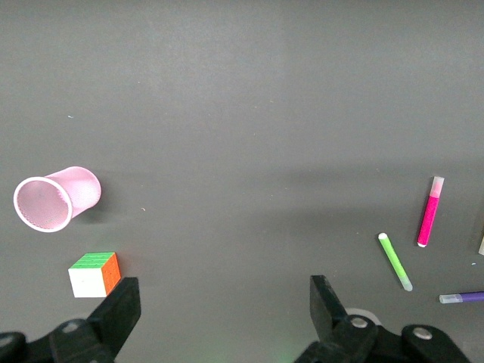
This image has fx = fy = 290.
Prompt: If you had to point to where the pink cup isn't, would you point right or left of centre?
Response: right

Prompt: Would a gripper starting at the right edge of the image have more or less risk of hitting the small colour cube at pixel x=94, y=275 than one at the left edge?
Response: less

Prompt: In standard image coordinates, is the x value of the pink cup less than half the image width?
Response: yes

